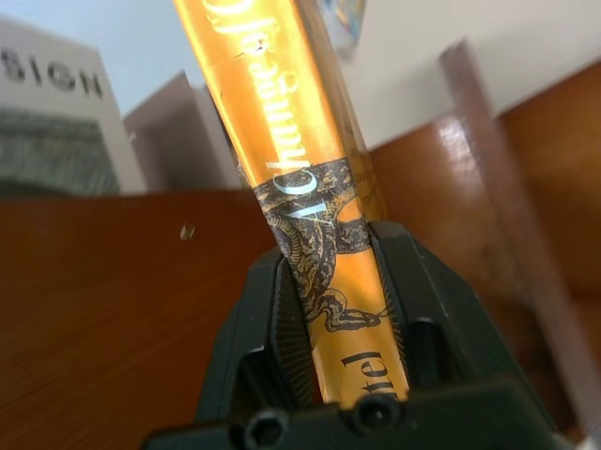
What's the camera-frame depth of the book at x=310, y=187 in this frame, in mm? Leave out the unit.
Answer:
87
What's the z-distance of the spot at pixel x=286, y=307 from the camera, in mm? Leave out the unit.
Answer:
82
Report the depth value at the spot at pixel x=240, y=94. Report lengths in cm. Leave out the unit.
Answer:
8.4
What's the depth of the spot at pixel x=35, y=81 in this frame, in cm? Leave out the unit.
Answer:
16.3
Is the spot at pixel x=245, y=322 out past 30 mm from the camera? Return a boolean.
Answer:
True
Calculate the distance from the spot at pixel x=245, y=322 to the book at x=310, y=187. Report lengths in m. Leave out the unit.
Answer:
0.034
